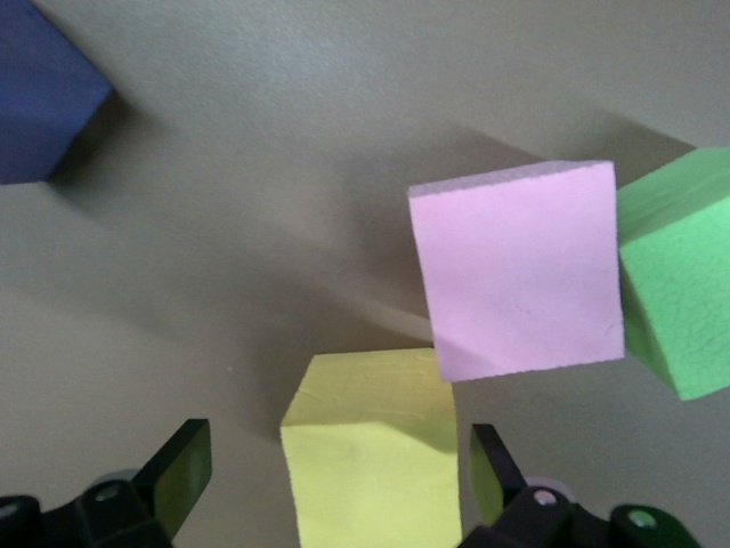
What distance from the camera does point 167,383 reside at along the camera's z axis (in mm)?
230

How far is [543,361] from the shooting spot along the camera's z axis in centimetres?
14.5

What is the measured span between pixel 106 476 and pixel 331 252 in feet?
0.547

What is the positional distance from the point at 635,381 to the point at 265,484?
0.197 metres

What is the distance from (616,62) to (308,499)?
20.7 centimetres

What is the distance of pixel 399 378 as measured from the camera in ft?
0.606

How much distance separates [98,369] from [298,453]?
0.136 meters

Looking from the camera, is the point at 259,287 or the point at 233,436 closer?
the point at 259,287

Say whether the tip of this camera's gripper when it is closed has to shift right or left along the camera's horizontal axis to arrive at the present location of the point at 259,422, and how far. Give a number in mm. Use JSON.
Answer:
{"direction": "left", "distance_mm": 47}

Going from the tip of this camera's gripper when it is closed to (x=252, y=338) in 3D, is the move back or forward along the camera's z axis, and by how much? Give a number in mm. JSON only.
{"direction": "forward", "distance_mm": 54}

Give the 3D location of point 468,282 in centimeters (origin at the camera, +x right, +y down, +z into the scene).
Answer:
(3.1, 0.1, 14.0)

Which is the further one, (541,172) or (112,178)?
(112,178)

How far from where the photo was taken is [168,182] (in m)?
0.201

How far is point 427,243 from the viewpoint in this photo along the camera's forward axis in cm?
13.8

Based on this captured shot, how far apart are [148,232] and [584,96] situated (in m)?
0.200

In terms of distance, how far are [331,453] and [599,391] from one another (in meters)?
0.133

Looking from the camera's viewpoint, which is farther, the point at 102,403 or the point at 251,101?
the point at 102,403

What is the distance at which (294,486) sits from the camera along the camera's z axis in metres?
0.167

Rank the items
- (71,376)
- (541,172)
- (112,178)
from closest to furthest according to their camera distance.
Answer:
(541,172) < (112,178) < (71,376)

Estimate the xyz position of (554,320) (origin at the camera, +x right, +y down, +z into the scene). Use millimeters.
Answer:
(59, 13, 141)

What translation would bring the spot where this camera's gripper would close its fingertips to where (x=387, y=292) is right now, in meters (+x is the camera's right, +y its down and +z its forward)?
(0.019, -0.056, 0.042)

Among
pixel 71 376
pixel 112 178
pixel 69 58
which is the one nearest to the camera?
pixel 69 58

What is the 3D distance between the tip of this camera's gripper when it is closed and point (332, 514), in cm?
2.8

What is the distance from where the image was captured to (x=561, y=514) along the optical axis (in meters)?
0.098

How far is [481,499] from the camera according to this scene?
13.4cm

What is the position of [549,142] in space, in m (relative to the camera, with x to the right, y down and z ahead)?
(0.075, -0.056, 0.182)

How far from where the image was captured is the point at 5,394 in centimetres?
24.1
